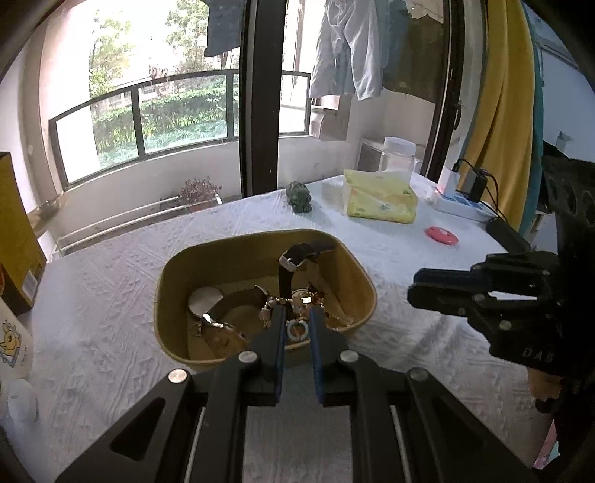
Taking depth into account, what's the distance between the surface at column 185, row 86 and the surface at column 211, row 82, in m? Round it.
0.2 metres
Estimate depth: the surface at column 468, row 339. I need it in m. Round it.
0.2 metres
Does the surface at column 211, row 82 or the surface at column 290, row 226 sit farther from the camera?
the surface at column 211, row 82
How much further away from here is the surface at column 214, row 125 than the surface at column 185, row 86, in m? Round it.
0.3 metres
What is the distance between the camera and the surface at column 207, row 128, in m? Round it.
1.6 metres
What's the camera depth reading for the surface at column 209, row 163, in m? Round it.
1.6 metres
